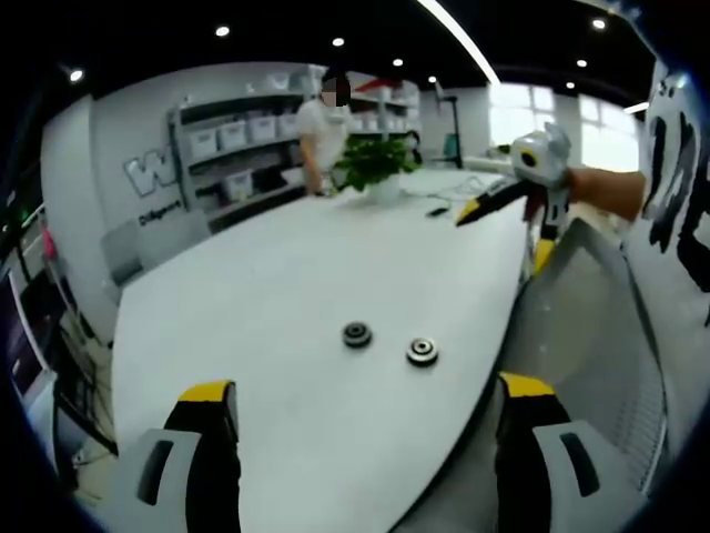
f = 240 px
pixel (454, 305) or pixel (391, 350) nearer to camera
pixel (391, 350)
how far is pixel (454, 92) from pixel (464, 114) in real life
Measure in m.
0.618 m
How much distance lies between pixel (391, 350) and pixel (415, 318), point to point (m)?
0.077 m
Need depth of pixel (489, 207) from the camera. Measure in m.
0.299 m
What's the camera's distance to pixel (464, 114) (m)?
3.995 m
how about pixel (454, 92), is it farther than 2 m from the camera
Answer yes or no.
yes
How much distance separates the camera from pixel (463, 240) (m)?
0.595 m
